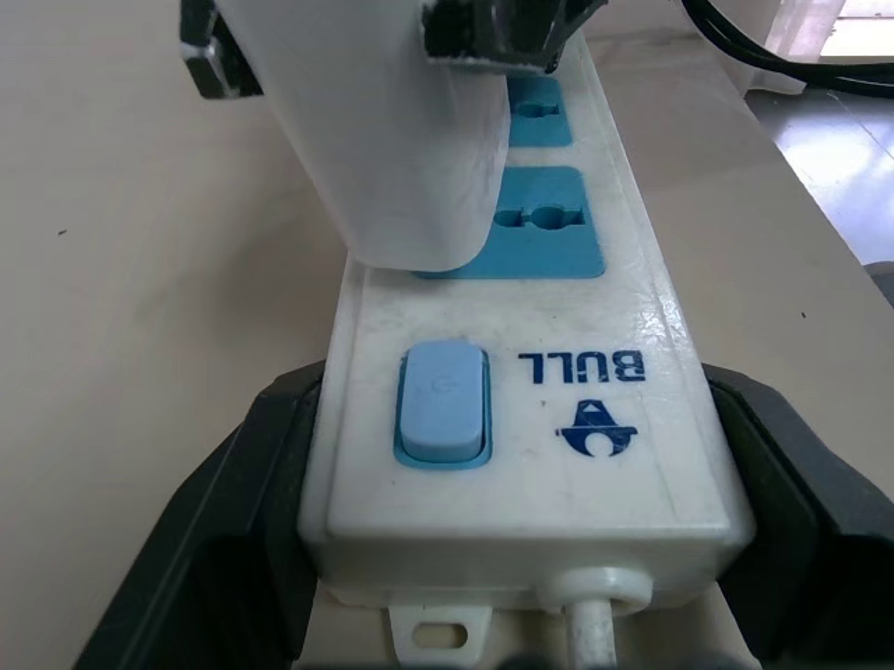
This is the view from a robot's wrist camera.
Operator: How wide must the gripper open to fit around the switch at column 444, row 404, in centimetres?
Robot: 1.2 centimetres
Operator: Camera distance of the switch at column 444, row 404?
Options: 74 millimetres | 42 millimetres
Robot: 74 millimetres
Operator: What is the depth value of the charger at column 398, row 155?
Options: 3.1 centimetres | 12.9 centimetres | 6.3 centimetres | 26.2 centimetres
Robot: 6.3 centimetres
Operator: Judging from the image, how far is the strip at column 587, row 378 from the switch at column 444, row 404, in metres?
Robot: 0.022 metres
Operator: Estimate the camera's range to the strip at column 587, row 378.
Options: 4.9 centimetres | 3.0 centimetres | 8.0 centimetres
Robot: 8.0 centimetres
